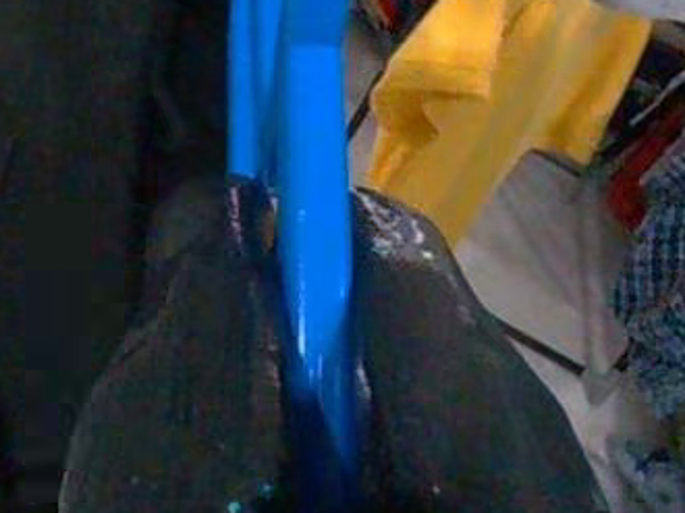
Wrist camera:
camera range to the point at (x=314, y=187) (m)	0.08
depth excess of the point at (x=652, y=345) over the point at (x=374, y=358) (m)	0.87
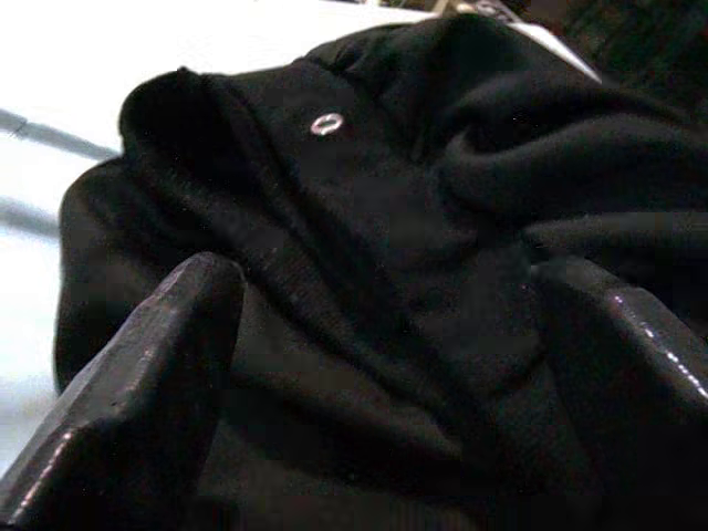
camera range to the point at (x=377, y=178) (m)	0.15
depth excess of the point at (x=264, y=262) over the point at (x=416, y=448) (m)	0.03
